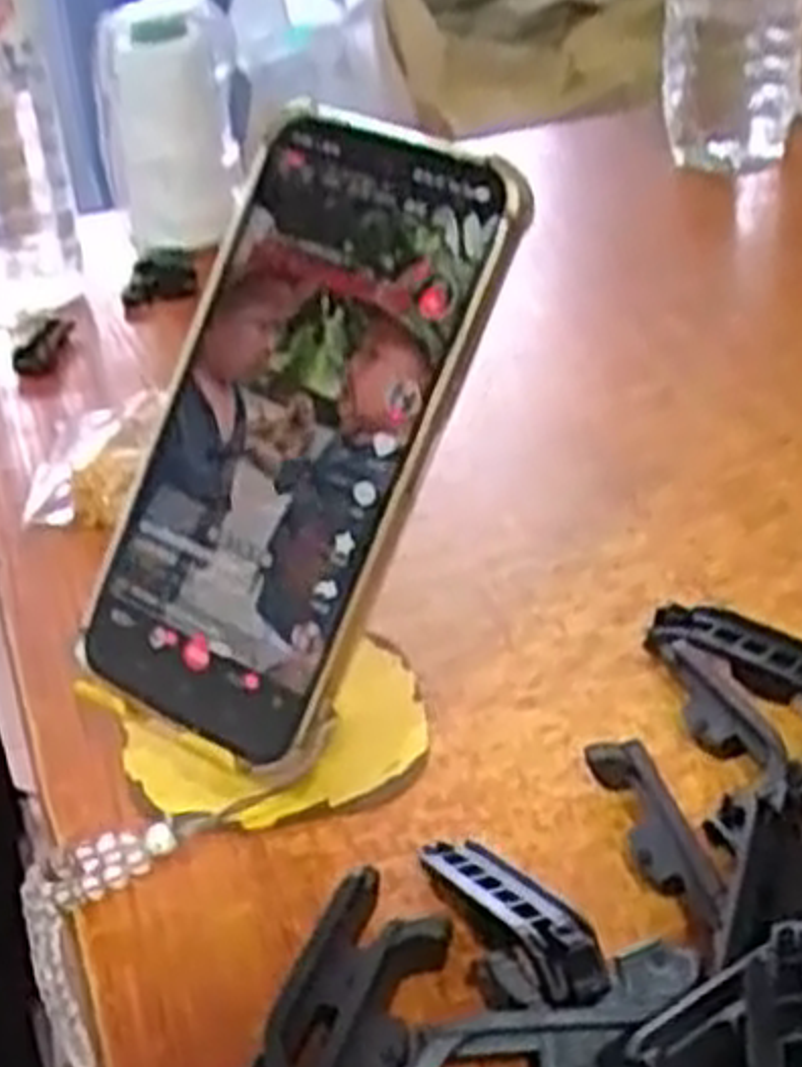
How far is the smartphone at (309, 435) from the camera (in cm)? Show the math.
Opposite edges: (421, 134), (176, 731)
Real size across the line of sight ≈ 17.3 cm
Size in pixels = √((421 - 176)² + (731 - 134)²) = 645 px
Focal length ≈ 1510 px
Distance from the camera = focal length × real size / size in pixels = 1510 × 17.3 / 645 = 40.5 cm
